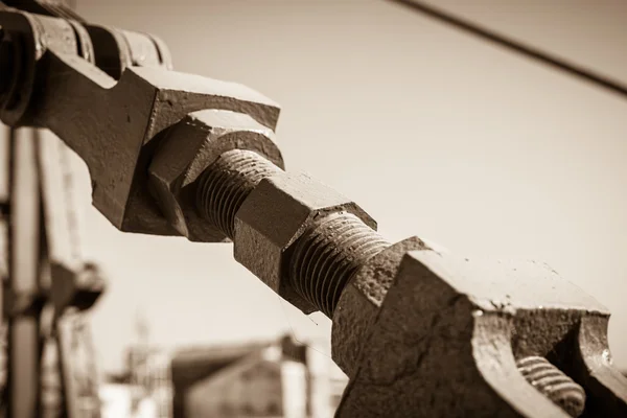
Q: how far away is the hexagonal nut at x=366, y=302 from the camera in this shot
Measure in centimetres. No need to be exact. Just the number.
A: 33
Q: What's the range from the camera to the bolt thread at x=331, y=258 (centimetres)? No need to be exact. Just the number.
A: 36
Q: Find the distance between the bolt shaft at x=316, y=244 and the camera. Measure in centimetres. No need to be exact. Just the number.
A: 37
